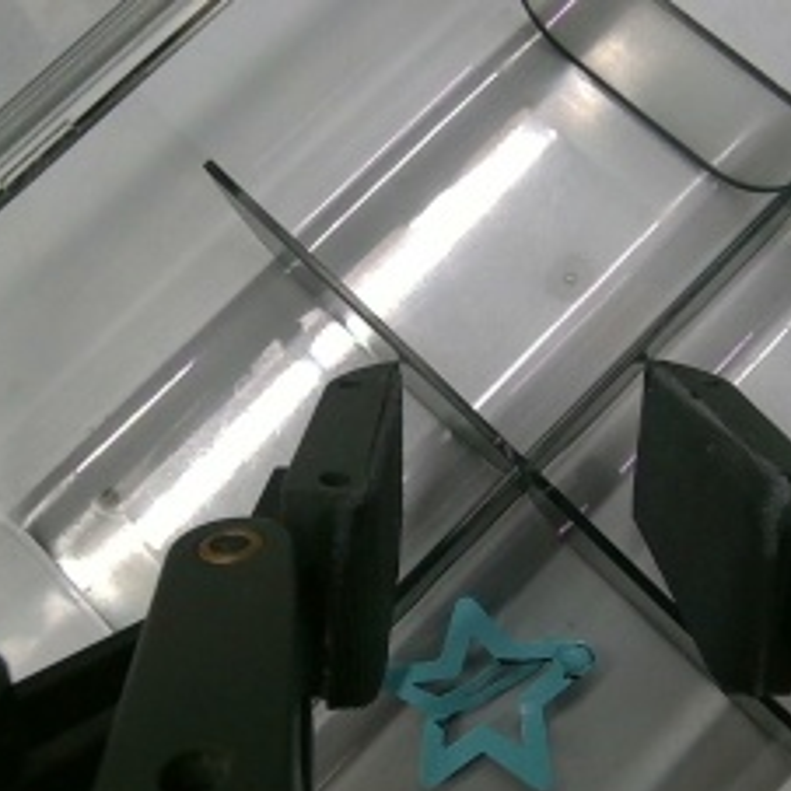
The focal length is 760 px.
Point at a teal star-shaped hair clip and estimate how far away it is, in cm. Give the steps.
Pixel: (547, 663)
Opposite edges: (454, 775), (503, 633)
Apparent size = √((503 − 454)² + (775 − 633)²) = 150 px
Real size ≈ 2.2 cm
Depth = focal length × real size ÷ apparent size = 760 × 2.2 ÷ 150 = 11.1 cm
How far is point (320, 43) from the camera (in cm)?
13.3
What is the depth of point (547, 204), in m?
0.125
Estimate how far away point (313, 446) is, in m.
0.074
